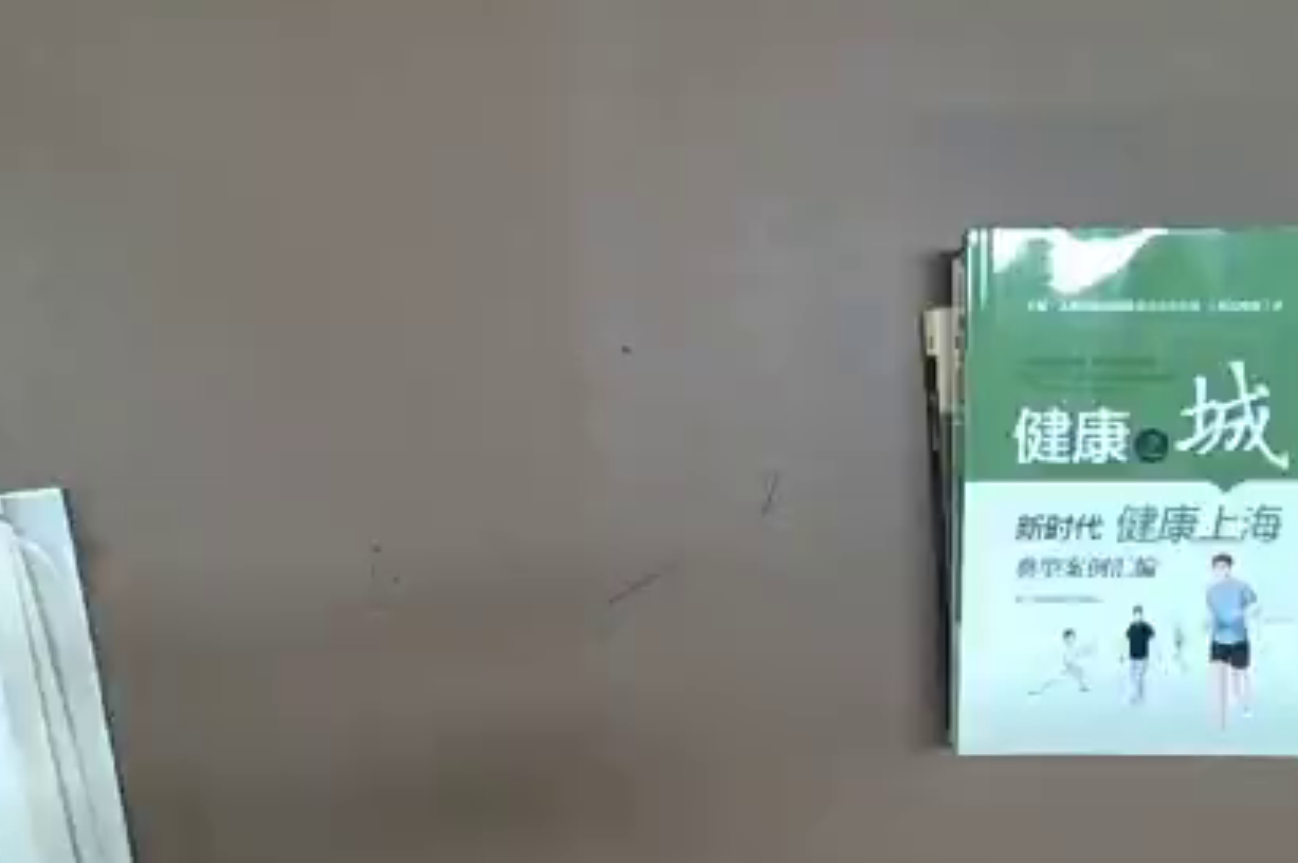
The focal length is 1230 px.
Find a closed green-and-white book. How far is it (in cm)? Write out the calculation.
Position in the image: (1147, 490)
Edge pixels: (1140, 230), (1140, 753)
Size in the image = 753 - 230 = 523 px
Real size ≈ 24.0 cm
Depth = focal length * real size / size in the image = 1230 * 24.0 / 523 = 56.4 cm
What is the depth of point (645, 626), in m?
0.605
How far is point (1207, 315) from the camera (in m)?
0.549
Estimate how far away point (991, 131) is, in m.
0.578
